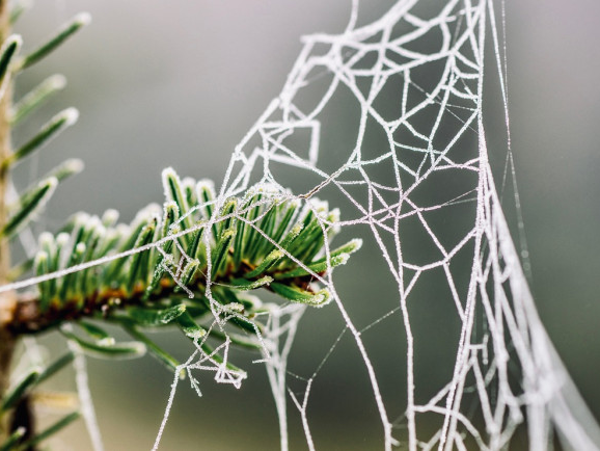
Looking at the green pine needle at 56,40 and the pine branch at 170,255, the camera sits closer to the pine branch.
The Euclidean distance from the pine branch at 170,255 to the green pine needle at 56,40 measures 2 inches.
